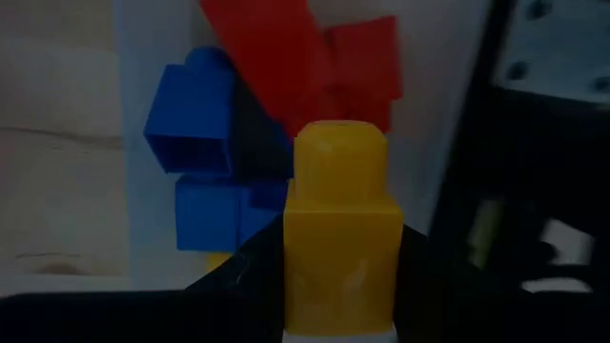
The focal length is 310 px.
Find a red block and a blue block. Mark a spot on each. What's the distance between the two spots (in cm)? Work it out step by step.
Red block: pixel (268, 31), depth ≈ 11.7 cm
Blue block: pixel (187, 129), depth ≈ 12.4 cm
Difference across the image ≈ 4.9 cm
Depth difference = 12.4 − 11.7 = 0.7 cm
Straight-line distance = √(difference across the image² + depth difference²) = √(4.9² + 0.7²) = 4.9 cm
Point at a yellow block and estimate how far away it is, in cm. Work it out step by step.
Pixel: (341, 213)
Edges: (284, 228), (401, 228)
Span in pixels = 401 − 284 = 117 px
True span ≈ 3.1 cm
Depth = focal length × true span ÷ span in pixels = 310 × 3.1 ÷ 117 = 8.2 cm
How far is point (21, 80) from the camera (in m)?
0.160
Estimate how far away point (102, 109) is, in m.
0.169
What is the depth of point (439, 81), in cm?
18.4
